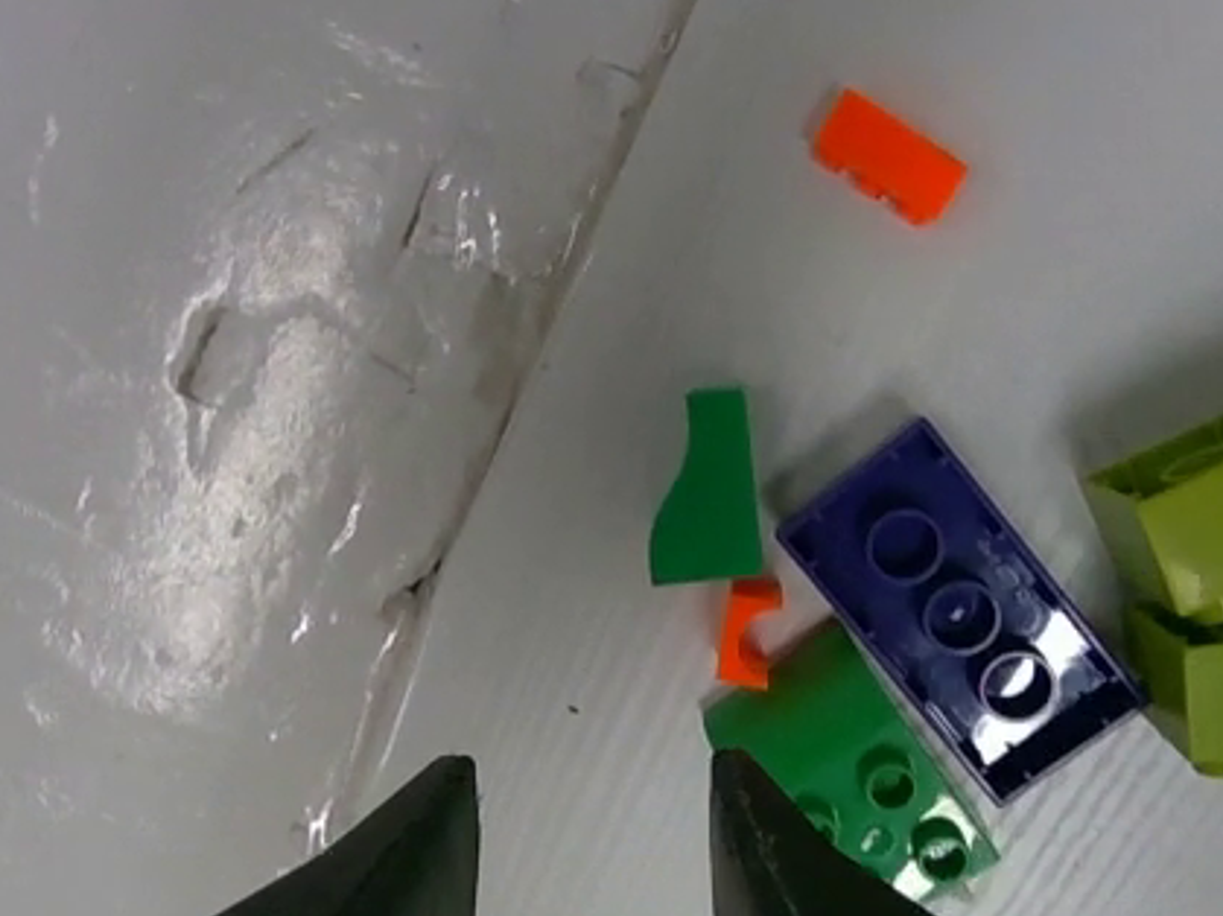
Question: I'm about to grab the small orange lego seen at [891, 161]. How wide is it? Use a full sentence.
Answer: The physical width of the small orange lego seen at [891, 161] comes out to 0.012 meters.

Question: What's the biggest dimension of the small orange lego seen at [891, 161]? Use a full sentence.
Answer: The maximum extent of the small orange lego seen at [891, 161] is roughly 0.023 meters.

Question: Let me know the length of the blue brick seen at [909, 549]. Use a full sentence.
Answer: At its longest, the blue brick seen at [909, 549] measures roughly 0.063 meters.

Question: open gripper how much for the blue brick seen at [909, 549]? Use a full sentence.
Answer: Side to side, the width of the blue brick seen at [909, 549] is about 0.031 meters.

